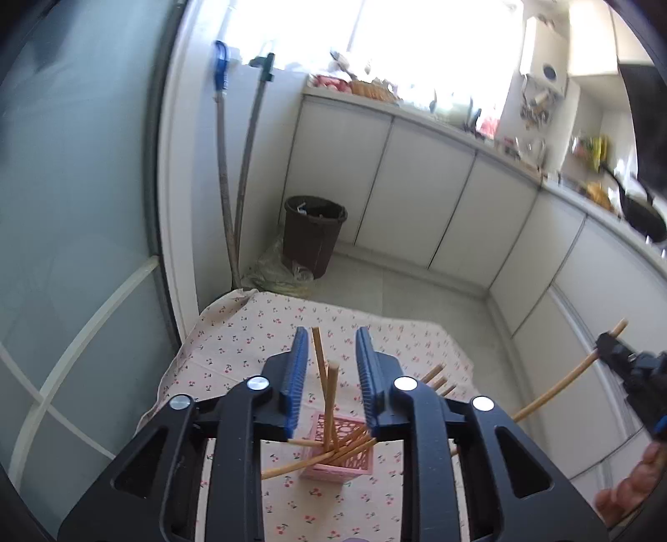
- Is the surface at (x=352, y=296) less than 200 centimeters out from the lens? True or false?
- true
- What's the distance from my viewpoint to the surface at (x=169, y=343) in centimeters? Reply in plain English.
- The surface at (x=169, y=343) has a depth from the camera of 39 centimeters.
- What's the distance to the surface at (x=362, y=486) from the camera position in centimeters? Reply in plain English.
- The camera is separated from the surface at (x=362, y=486) by 27 centimeters.
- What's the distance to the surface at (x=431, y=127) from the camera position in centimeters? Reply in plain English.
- The surface at (x=431, y=127) is at a depth of 90 centimeters.
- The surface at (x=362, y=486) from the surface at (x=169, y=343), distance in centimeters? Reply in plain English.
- The vector from the surface at (x=362, y=486) to the surface at (x=169, y=343) has a length of 40 centimeters.
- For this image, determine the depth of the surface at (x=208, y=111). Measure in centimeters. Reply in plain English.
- The depth of the surface at (x=208, y=111) is 40 centimeters.
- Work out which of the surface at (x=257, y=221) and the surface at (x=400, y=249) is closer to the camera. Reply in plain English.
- In this photo, of the surface at (x=257, y=221) and the surface at (x=400, y=249), the one closer to the camera is the surface at (x=257, y=221).
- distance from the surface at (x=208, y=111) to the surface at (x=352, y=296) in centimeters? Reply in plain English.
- The distance from the surface at (x=208, y=111) to the surface at (x=352, y=296) is 86 centimeters.
